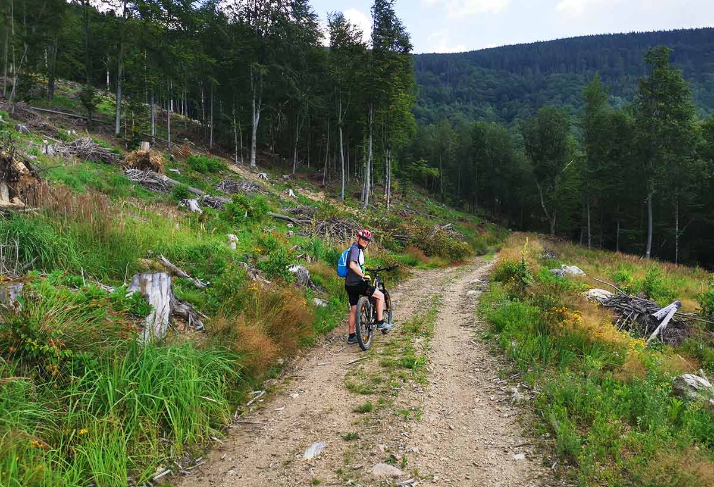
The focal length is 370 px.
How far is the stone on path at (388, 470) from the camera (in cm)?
347.3
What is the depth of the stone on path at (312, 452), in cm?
380.3
